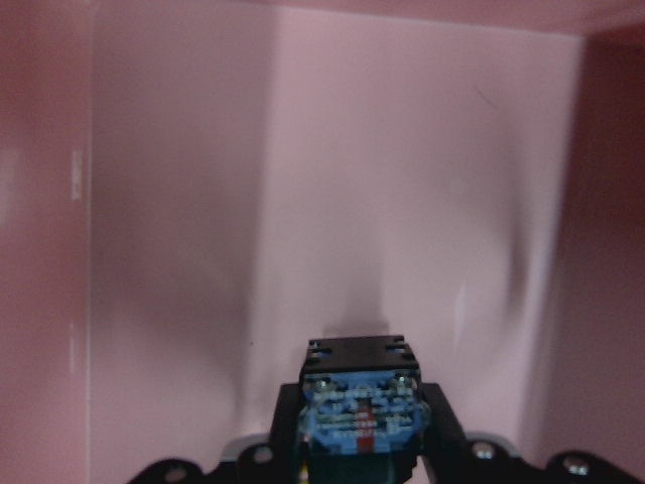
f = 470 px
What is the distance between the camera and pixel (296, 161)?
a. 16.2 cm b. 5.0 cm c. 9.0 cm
a.
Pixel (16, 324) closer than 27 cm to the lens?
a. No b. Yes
b.
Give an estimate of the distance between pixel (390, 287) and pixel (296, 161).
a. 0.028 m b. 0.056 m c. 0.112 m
b.
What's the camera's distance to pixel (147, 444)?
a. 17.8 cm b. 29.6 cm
a.
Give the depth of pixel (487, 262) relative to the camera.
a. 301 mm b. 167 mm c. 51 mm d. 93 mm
b.
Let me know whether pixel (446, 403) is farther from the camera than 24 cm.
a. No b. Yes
a.
